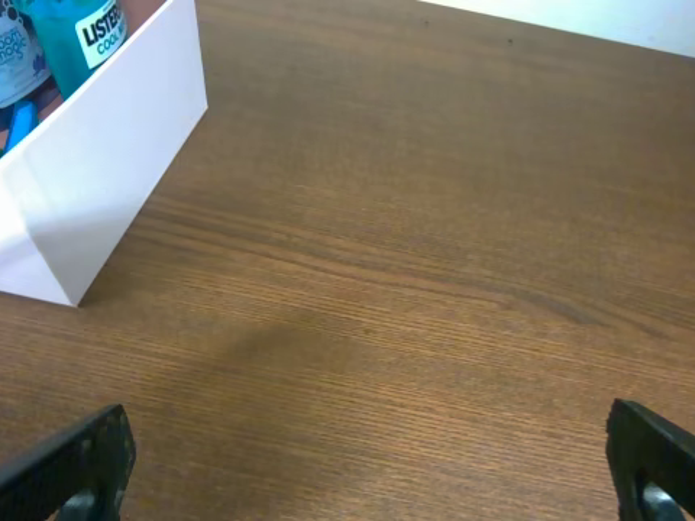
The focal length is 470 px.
Input: How much lateral travel brings the tool tip in line with the teal mouthwash bottle?
Output: left 140 mm
Input: What depth does the camera see the teal mouthwash bottle at?
Output: 233 mm
Input: To have my jaws aim straight at the teal mouthwash bottle, which way in my camera view: up or down?
Output: up
